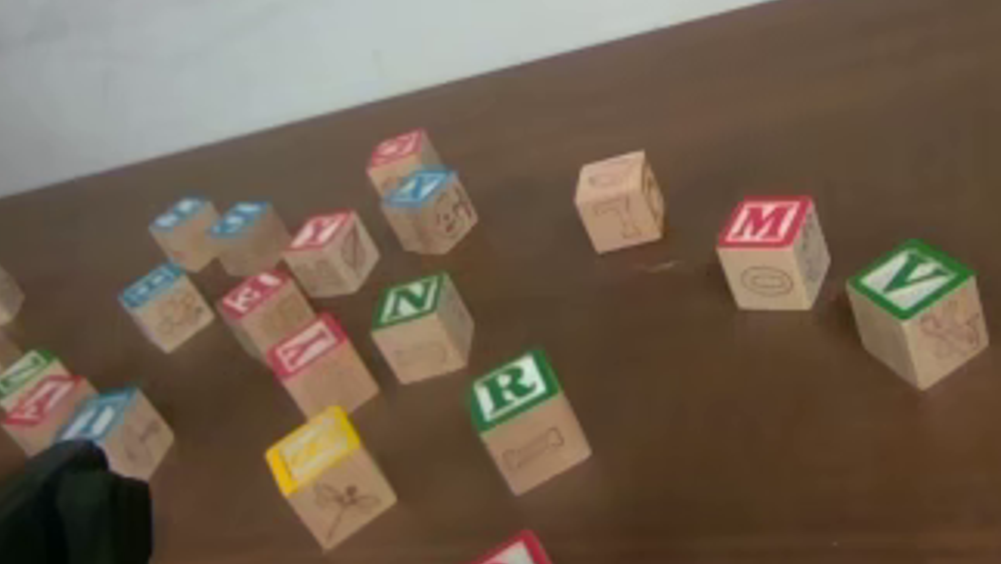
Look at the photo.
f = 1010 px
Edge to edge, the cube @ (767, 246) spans 3.9 centimetres.
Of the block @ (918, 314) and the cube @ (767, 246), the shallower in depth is the block.
